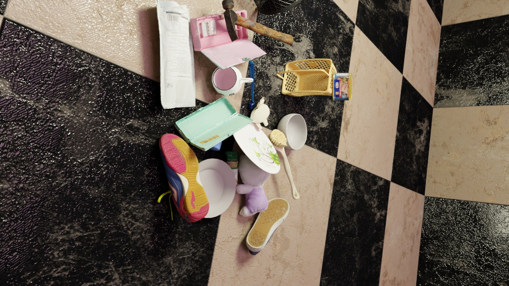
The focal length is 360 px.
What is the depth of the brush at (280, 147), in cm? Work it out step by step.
Edge pixels: (272, 130), (299, 197)
True size across the view ≈ 25.7 cm
Size in pixels = √((299 - 272)² + (197 - 130)²) = 72 px
Depth = focal length × true size / size in pixels = 360 × 25.7 / 72 = 128.5 cm
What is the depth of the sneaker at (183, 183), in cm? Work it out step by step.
Edge pixels: (173, 133), (196, 221)
True size across the view ≈ 24.0 cm
Size in pixels = √((196 - 173)² + (221 - 133)²) = 91 px
Depth = focal length × true size / size in pixels = 360 × 24.0 / 91 = 94.9 cm
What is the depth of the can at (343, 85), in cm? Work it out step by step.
Edge pixels: (342, 72), (342, 100)
True size across the view ≈ 9.7 cm
Size in pixels = 100 - 72 = 28 px
Depth = focal length × true size / size in pixels = 360 × 9.7 / 28 = 124.7 cm
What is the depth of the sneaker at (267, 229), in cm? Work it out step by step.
Edge pixels: (286, 200), (249, 252)
True size across the view ≈ 21.8 cm
Size in pixels = √((286 - 249)² + (252 - 200)²) = 64 px
Depth = focal length × true size / size in pixels = 360 × 21.8 / 64 = 122.6 cm
